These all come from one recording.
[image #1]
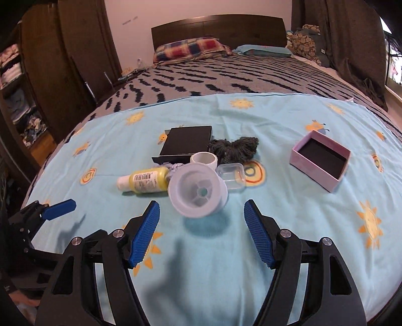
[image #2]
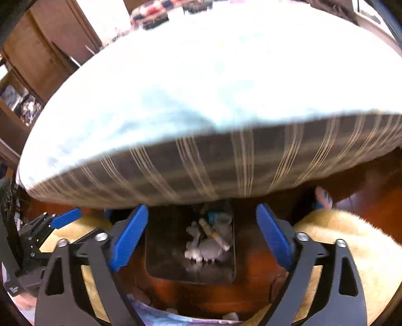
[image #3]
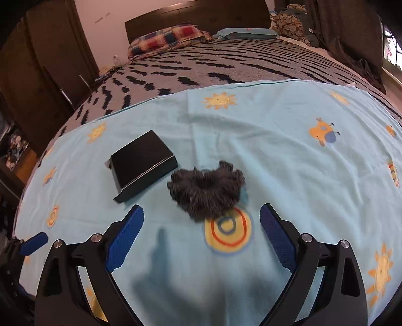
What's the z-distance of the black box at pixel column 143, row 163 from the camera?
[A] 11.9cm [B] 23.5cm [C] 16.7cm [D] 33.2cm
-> C
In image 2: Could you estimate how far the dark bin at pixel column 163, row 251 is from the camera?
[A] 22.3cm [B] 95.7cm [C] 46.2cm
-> C
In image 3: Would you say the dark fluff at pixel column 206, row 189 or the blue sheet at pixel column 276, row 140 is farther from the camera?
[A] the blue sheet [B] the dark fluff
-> A
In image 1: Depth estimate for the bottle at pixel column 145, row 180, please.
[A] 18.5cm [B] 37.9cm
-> A
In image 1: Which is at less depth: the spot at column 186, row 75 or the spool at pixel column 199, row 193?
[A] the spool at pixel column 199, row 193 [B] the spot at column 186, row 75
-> A
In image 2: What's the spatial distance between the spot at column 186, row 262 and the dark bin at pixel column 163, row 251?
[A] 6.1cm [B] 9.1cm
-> B
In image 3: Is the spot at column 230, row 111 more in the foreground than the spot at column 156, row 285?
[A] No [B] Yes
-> A
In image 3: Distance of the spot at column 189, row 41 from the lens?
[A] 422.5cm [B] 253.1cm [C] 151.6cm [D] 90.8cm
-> D
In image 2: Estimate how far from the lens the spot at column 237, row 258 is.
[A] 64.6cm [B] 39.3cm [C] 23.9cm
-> B
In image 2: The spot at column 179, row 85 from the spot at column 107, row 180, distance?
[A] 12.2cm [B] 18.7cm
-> A
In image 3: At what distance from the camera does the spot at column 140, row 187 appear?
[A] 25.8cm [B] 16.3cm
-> B
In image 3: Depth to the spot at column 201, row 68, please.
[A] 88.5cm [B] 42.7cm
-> B
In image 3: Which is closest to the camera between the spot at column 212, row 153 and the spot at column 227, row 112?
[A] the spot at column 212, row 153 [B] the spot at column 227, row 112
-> A
